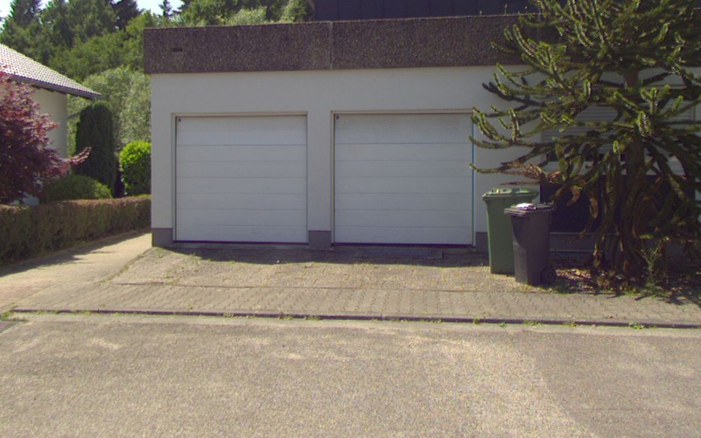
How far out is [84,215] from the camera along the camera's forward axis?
14.4m

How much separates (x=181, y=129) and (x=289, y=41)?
2.37m

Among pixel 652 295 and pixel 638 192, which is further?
pixel 638 192

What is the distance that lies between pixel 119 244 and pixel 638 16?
425 inches

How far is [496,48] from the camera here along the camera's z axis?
1137cm

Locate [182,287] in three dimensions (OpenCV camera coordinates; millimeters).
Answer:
(-2053, 807, 8797)

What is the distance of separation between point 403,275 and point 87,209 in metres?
8.15

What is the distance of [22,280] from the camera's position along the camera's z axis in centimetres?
961

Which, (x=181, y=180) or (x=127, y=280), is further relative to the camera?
(x=181, y=180)

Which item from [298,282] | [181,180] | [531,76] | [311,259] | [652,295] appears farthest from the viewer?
[181,180]

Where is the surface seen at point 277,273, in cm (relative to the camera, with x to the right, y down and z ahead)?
(-98, 69, 965)

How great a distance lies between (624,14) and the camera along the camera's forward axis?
8.94 m

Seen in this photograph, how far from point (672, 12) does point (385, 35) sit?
13.6 ft

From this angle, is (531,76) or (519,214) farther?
(531,76)

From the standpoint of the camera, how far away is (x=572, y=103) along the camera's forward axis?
378 inches

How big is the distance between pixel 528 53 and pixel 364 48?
10.1ft

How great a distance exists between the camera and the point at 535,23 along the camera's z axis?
10.7 meters

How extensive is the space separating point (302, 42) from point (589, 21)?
14.7ft

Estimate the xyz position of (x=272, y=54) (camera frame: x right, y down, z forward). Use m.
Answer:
(-1.28, -2.57, 11.68)

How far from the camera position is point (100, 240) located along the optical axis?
15527 millimetres

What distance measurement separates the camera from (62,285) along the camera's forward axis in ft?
29.8

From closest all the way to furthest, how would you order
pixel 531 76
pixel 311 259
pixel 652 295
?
pixel 652 295, pixel 311 259, pixel 531 76

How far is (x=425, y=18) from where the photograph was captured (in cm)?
1144
